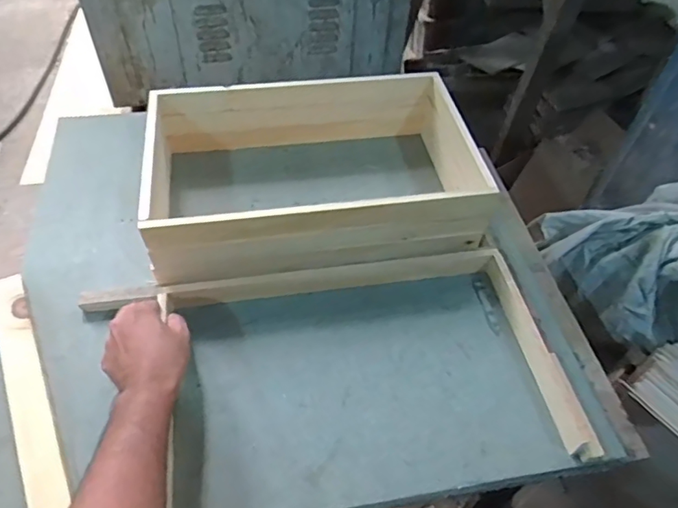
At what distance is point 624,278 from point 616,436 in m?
0.27

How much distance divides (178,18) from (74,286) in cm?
87.0

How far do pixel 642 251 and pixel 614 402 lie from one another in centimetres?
23.0

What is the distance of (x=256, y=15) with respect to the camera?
1.25 metres

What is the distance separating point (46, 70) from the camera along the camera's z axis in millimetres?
1677

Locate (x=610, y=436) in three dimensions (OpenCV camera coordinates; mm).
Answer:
(263, 177, 493)

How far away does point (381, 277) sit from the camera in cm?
60.8

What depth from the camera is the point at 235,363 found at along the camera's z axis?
1.754 ft

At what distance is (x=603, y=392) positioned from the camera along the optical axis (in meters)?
0.54

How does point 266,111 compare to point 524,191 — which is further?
point 524,191

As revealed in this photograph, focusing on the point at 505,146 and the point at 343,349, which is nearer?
the point at 343,349

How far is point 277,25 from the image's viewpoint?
1.28 m

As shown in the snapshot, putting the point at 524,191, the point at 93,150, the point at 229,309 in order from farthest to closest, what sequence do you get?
the point at 524,191 > the point at 93,150 > the point at 229,309

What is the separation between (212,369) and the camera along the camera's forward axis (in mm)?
530

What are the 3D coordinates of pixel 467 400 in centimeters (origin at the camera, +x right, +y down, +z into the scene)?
(13.0, 14.9, 51.9)

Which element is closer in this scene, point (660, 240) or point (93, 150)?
point (660, 240)

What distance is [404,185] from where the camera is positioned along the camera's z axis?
27.99 inches

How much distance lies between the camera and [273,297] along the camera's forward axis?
0.58m

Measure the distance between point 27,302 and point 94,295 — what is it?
2.86 inches

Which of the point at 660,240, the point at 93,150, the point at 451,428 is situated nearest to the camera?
the point at 451,428

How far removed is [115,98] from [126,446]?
1.20 metres

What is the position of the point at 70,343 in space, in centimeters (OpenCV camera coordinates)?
(-28.2, 9.4, 54.0)

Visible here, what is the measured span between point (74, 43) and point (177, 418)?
167.6cm
